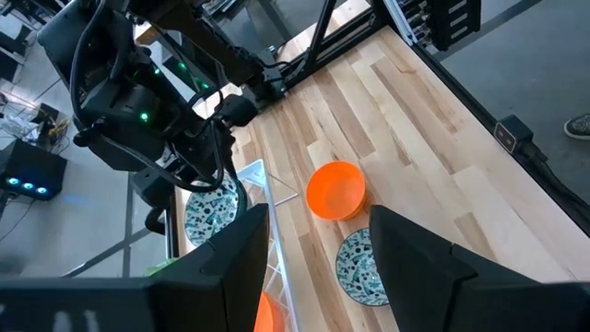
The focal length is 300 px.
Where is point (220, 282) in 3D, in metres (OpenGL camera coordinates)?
(-0.014, -0.021, -0.056)

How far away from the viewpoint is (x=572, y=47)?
4.293 feet

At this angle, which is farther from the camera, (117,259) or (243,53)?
(117,259)

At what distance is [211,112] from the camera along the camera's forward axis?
3.018 ft

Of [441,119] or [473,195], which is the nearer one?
[473,195]

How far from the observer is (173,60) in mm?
2025

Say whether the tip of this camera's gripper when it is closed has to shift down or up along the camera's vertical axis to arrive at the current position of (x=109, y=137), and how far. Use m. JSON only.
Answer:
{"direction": "up", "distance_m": 0.049}

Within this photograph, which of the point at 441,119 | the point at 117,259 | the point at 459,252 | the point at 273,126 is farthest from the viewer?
the point at 117,259

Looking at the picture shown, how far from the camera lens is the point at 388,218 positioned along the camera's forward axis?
0.304ft

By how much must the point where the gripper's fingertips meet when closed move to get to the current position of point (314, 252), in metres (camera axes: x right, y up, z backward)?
(0.024, -0.144, -0.474)

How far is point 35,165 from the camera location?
263.6cm

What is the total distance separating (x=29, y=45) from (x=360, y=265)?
620.4 cm

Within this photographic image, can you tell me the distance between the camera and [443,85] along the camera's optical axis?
60.9 centimetres

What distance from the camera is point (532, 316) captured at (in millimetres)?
43

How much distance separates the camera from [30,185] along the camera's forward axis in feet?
8.339

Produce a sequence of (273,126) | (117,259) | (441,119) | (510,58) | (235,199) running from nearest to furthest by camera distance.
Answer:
(235,199) < (441,119) < (273,126) < (510,58) < (117,259)

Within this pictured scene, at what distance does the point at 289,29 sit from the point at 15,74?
4.556 meters

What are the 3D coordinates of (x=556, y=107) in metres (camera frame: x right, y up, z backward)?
(1.077, 0.255, -1.228)

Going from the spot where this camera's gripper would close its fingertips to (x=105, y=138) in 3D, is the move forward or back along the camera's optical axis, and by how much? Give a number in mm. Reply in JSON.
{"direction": "forward", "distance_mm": 171}

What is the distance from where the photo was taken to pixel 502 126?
0.472m

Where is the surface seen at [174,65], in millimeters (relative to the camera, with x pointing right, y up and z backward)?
(-841, 711, -2033)

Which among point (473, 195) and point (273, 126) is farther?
point (273, 126)

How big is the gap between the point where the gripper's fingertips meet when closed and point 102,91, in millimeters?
271

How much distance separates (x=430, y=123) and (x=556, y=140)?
970mm

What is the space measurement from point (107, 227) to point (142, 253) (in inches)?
20.87

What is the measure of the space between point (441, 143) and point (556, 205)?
0.640ft

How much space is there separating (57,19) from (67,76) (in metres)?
0.050
